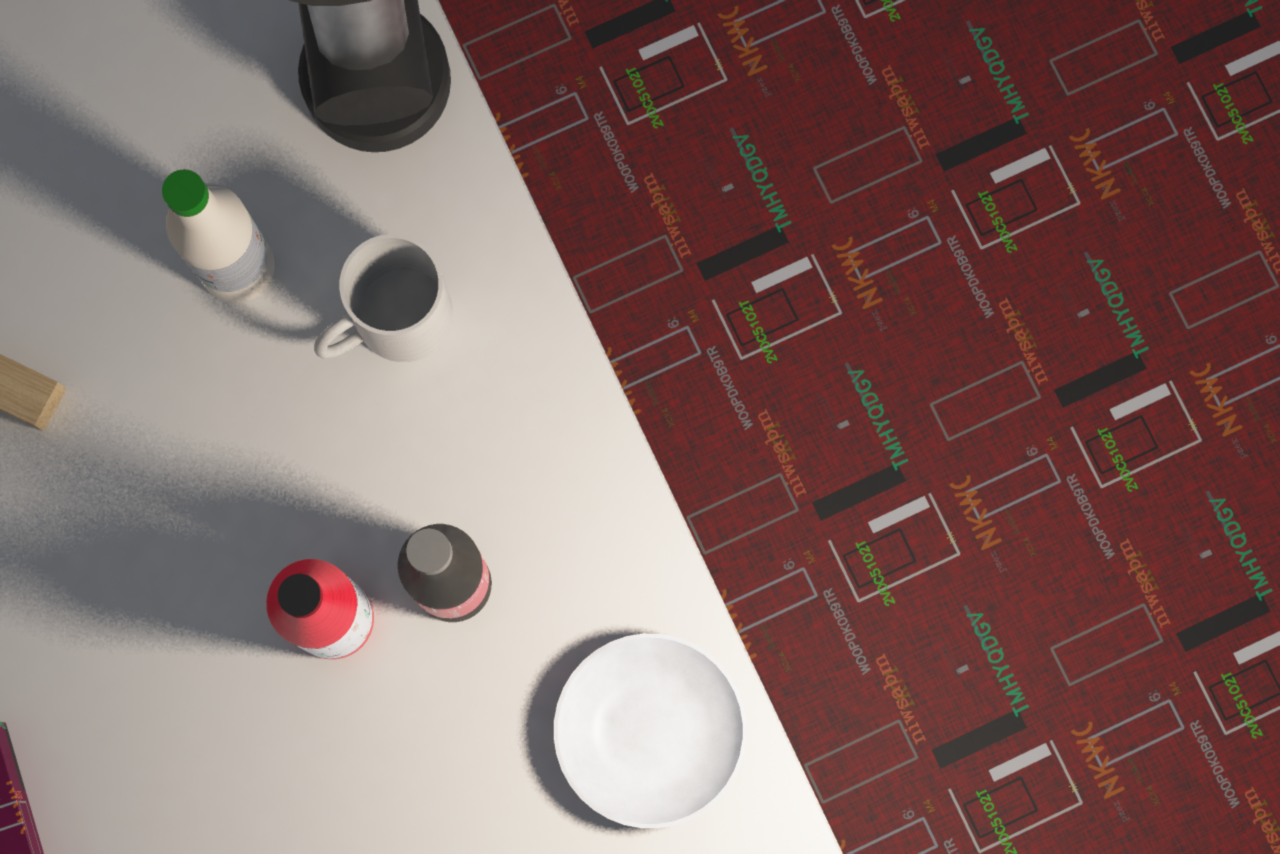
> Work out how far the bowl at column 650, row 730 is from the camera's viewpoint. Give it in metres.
1.84 meters.
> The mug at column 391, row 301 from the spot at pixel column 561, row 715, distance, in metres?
0.35 meters.
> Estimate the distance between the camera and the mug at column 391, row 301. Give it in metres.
1.89 meters.
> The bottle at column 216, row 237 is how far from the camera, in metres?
1.74 meters.
